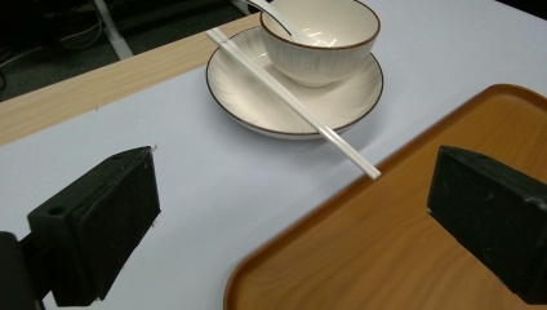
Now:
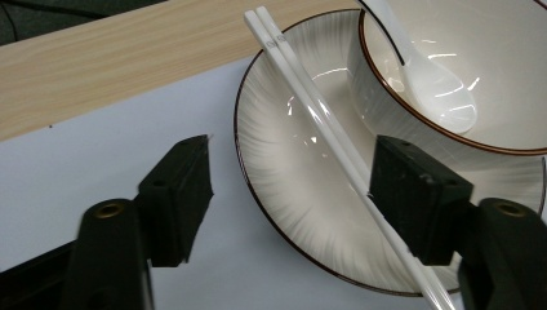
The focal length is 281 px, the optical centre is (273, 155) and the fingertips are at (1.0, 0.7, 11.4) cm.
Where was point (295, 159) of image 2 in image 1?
[248, 100]
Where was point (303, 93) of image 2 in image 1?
[245, 61]
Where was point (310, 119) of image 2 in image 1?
[253, 75]
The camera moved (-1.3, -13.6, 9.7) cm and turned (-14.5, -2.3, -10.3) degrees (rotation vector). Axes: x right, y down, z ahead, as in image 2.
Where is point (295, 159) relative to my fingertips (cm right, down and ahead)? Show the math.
Match in image 1: (248, 100)
Lens distortion: small
Without the rotation = (248, 100) rotated by (14.5, 2.3, 10.3) degrees = (276, 18)
Shift in y = 18 - 159 = -141 px
Pixels from centre = 18 - 155 = -137 px
Depth = (focal length × move down - pixels from centre × move ahead) / shift = (281 × (-13.6) - (-137) × 9.7) / (-141) = (-3821.6 - (-1328.9)) / (-141) = -2492.7 / (-141) = 17.7 cm
Right of the camera = (x - centre x) × depth / focal length = (295 - 273) × 17.7 / 281 = 1.4 cm
Down from the camera = (y - centre y) × depth / focal length = (159 - 155) × 17.7 / 281 = 0.3 cm
Offset = (right, down, depth) - fingertips = (1.4, 0.3, 17.7) - (1.0, 0.7, 11.4) = (0.4, -0.4, 6.3) cm
If I closed now, would that point be between the fingertips? no
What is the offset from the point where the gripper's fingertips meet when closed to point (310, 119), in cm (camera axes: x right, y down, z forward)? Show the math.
Match in image 1: (253, 75)
Lens distortion: small
Without the rotation = (253, 75) rotated by (14.5, 2.3, 10.3) degrees = (286, -11)
Shift in y = -11 - 119 = -130 px
Pixels from centre = -11 - 155 = -166 px
Depth = (focal length × move down - pixels from centre × move ahead) / shift = (281 × (-13.6) - (-166) × 9.7) / (-130) = (-3821.6 - (-1610.2)) / (-130) = -2211.4 / (-130) = 17.0 cm
Right of the camera = (x - centre x) × depth / focal length = (310 - 273) × 17.0 / 281 = 2.2 cm
Down from the camera = (y - centre y) × depth / focal length = (119 - 155) × 17.0 / 281 = -2.2 cm
Offset = (right, down, depth) - fingertips = (2.2, -2.2, 17.0) - (1.0, 0.7, 11.4) = (1.2, -2.9, 5.6) cm
If I closed now, would that point be between the fingertips? no
